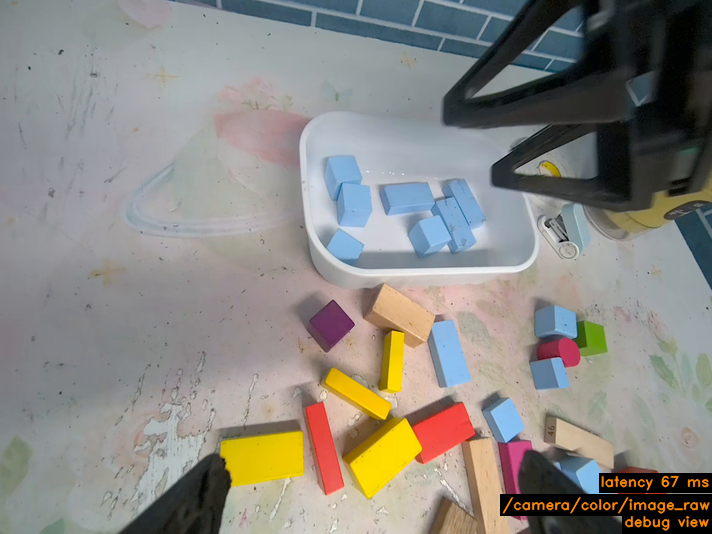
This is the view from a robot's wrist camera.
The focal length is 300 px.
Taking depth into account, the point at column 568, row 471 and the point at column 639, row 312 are 10.7 in apart.
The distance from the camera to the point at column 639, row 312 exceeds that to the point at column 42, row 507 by 8.1 in.
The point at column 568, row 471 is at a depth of 10.4 in.
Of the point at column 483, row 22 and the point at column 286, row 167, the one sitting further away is the point at column 483, row 22.
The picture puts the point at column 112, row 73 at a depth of 13.3 in.
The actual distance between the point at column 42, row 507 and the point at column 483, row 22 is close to 28.9 in.
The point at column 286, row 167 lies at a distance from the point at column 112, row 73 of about 7.7 in.
